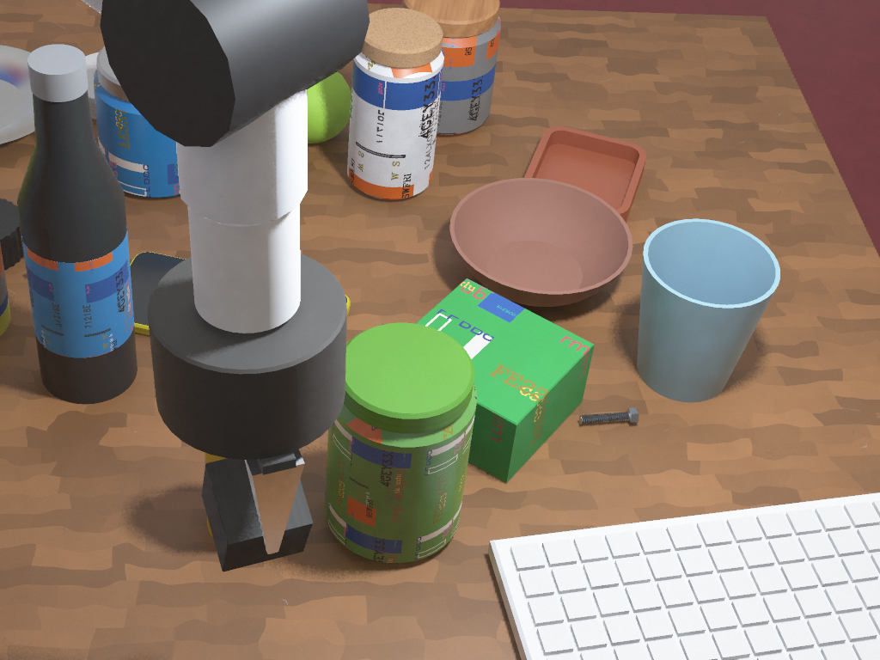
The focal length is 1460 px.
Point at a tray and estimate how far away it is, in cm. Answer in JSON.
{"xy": [590, 165], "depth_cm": 113.7}
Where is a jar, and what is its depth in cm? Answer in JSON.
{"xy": [395, 104], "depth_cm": 102.3}
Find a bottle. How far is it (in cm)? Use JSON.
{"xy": [75, 240], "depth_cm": 82.1}
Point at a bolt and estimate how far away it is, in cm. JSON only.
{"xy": [614, 417], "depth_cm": 93.2}
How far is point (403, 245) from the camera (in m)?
1.05
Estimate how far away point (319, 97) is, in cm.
109.1
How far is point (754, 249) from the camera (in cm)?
93.7
